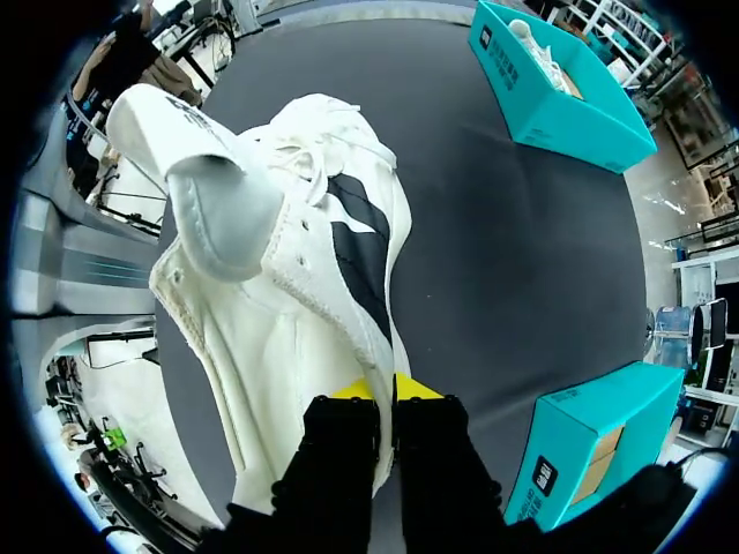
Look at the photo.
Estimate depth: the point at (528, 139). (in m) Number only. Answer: 0.289
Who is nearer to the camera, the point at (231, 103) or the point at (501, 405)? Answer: point at (501, 405)
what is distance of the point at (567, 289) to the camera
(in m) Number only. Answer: 0.289
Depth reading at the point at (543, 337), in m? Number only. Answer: 0.285
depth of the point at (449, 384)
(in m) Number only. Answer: 0.285
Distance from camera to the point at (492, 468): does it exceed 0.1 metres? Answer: Yes
